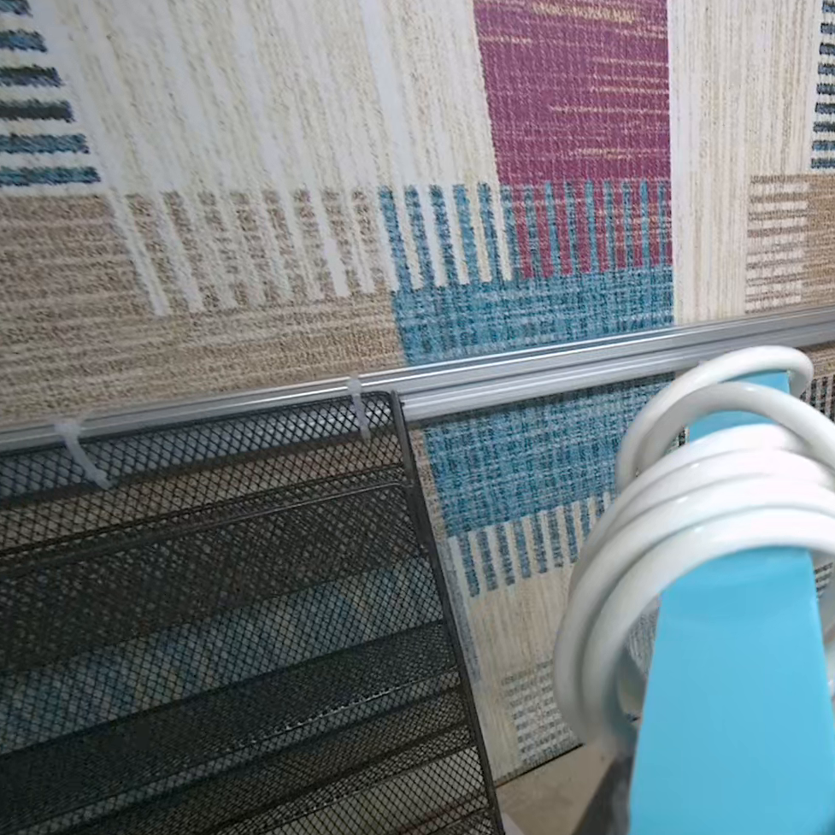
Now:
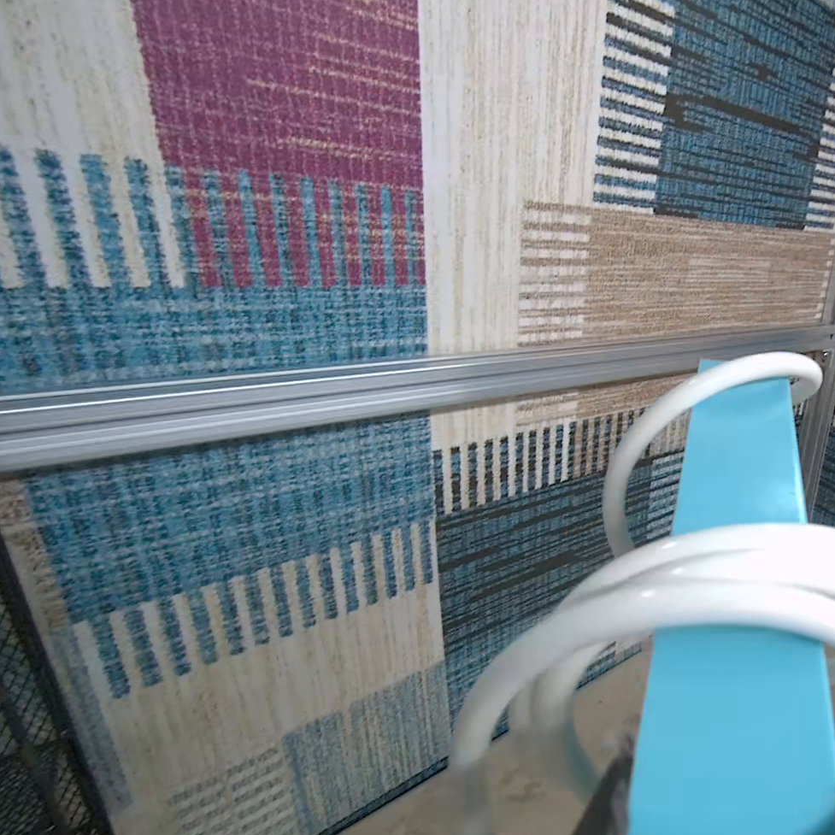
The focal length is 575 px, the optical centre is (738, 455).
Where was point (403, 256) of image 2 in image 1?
[656, 239]
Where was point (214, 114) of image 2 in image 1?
[529, 139]
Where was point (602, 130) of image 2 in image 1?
[819, 97]
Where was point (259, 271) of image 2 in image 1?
[557, 262]
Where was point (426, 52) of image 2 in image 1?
[674, 55]
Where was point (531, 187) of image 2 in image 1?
[756, 163]
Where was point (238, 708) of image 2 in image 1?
[545, 616]
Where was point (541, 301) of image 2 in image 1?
[765, 269]
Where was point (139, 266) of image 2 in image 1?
[485, 265]
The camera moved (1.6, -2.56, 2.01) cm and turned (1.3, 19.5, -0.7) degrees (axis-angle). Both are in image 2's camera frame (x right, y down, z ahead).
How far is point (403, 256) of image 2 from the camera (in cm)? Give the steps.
Same point in image 1: (656, 239)
Lens distortion: small, but non-square pixels can throw off triangulation
Depth ≈ 39.6 cm
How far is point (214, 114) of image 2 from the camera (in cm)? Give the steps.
Same point in image 1: (529, 139)
Lens distortion: small, but non-square pixels can throw off triangulation
Depth ≈ 30.3 cm
